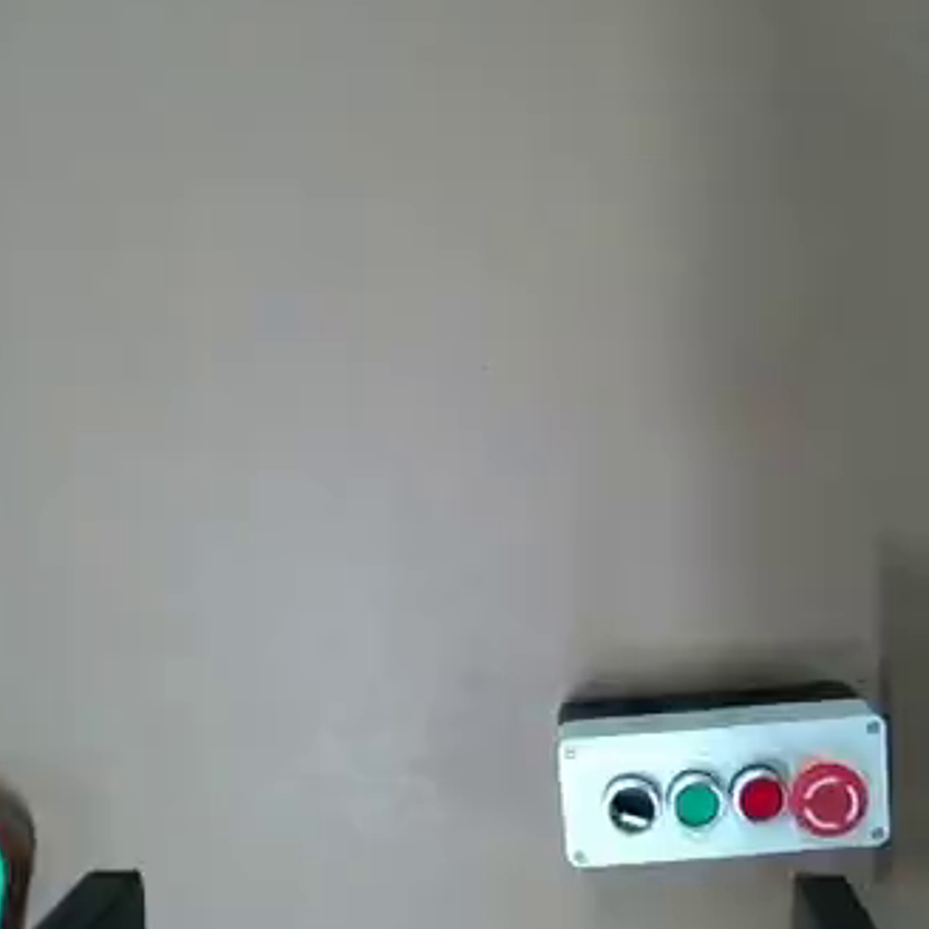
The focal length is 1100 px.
What's the camera's distance to the worktop?
A: 60.7 centimetres
B: 33.3 centimetres
C: 110.5 centimetres
=> A
What is the maximum extent of the control box?
A: 17.2 centimetres
B: 8.4 centimetres
=> A
How far does the camera sit from the control box?
A: 27.7 centimetres
B: 117.9 centimetres
C: 13.4 centimetres
D: 57.1 centimetres
=> D
